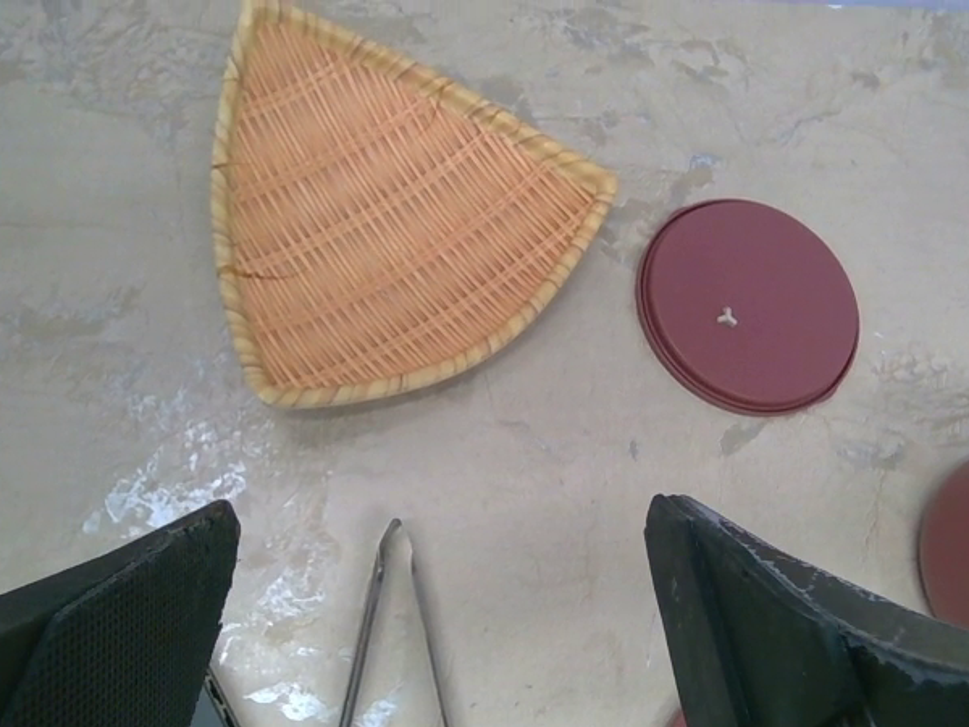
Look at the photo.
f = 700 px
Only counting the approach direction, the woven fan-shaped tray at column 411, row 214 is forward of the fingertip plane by 275 mm.
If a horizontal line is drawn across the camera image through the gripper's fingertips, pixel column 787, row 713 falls below it.
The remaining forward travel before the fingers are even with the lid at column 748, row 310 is 237 mm.
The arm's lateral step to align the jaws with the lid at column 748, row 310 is 165 mm to the right.
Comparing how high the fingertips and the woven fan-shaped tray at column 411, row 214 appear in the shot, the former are lower.
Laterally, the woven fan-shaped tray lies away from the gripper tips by 39 mm to the left.
